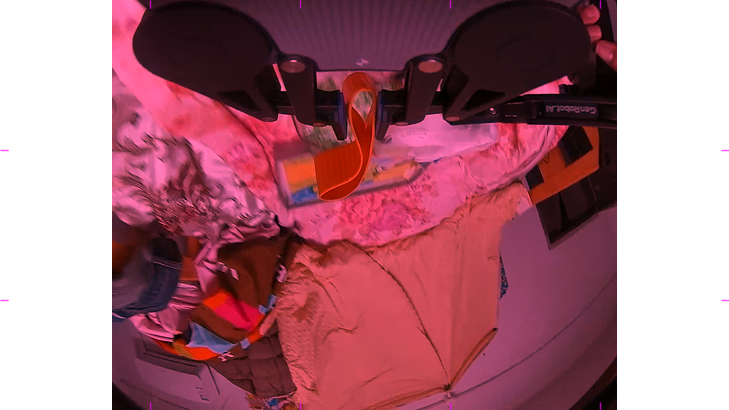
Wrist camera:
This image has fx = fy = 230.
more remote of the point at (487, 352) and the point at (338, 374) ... The point at (487, 352)
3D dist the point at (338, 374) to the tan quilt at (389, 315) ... 43.6cm
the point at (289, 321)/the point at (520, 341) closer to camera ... The point at (289, 321)
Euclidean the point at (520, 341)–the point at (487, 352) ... 28.7cm
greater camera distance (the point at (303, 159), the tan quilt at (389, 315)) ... The tan quilt at (389, 315)
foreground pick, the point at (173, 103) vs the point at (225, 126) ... The point at (173, 103)
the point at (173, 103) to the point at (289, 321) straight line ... 76.1cm
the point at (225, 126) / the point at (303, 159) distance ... 18.5cm
